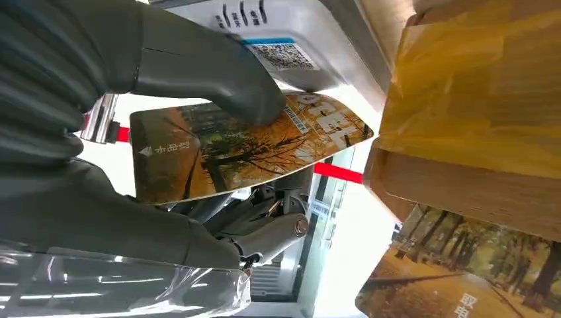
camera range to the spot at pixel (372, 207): 3645 mm
